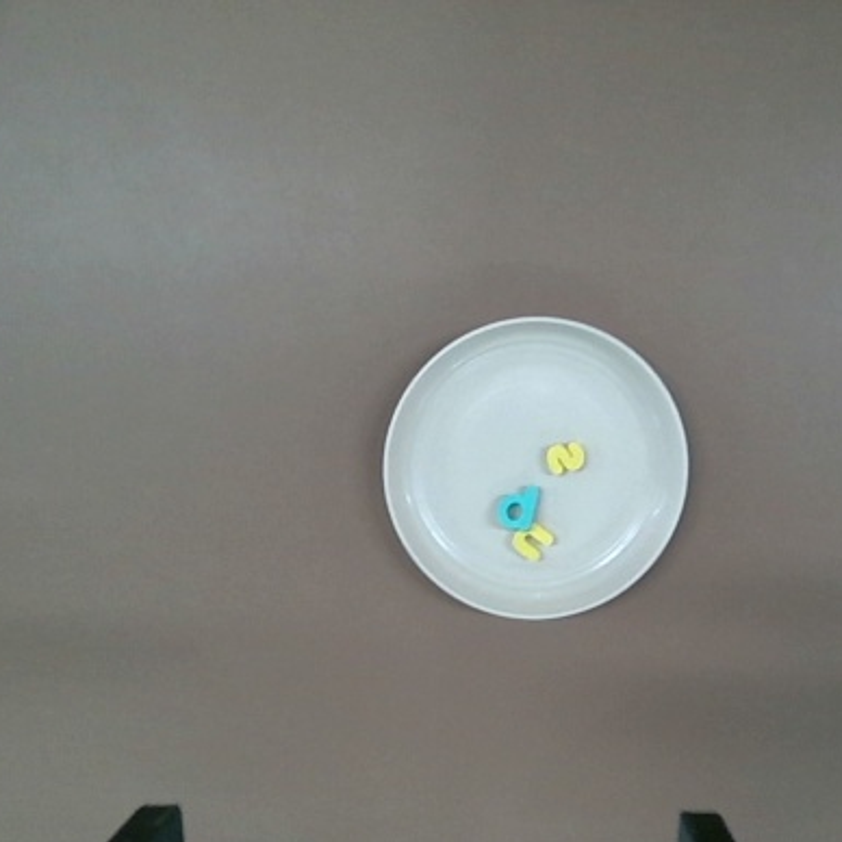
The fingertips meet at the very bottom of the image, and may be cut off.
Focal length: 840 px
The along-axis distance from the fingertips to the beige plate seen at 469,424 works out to 40.8 centimeters.
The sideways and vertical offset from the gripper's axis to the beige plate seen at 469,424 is 0.1 centimeters to the left and 8.0 centimeters up.
